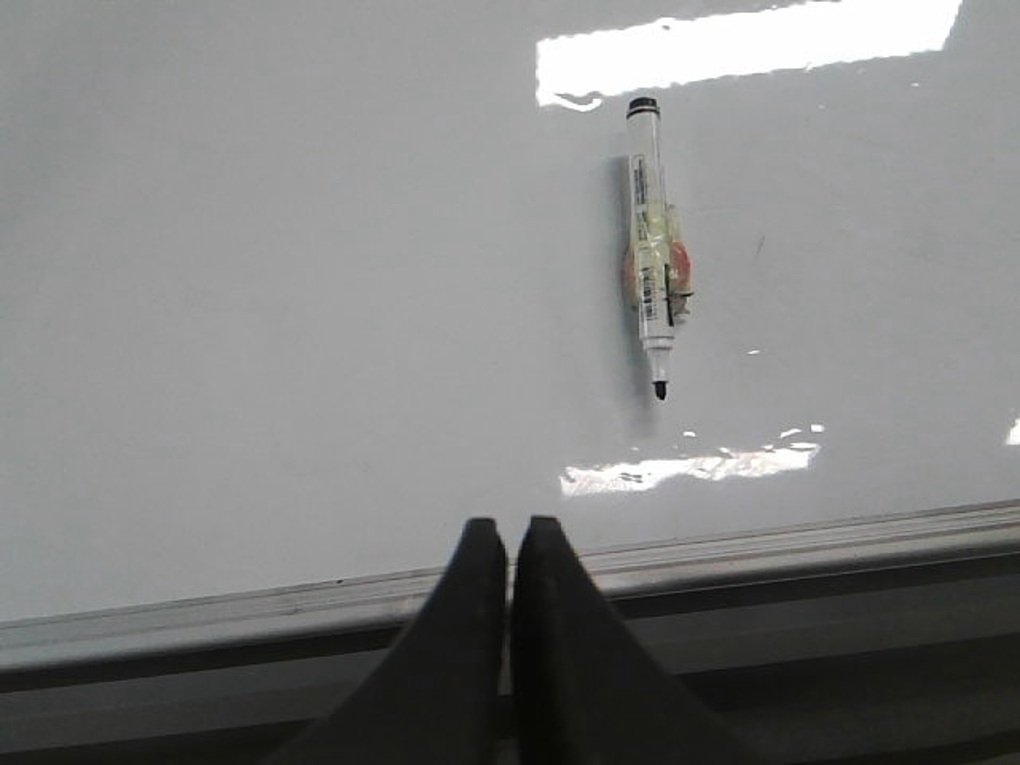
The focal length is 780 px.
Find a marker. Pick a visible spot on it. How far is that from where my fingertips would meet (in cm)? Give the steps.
Where the fingertips would meet: pixel (508, 574), depth ≈ 11.6 cm
Marker: pixel (649, 211), depth ≈ 34.4 cm
Ahead = object depth − fingertip depth = 34.4 − 11.6 = 22.8 cm
Right of the fingertips ≈ 6.1 cm
Down from the fingertips ≈ -9.4 cm
Total distance = √(ahead² + right² + down²) = √(22.8² + 6.1² + (-9.4)²) = 25.4 cm
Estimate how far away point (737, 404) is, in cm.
34.8
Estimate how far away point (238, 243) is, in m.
0.371
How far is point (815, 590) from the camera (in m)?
0.334
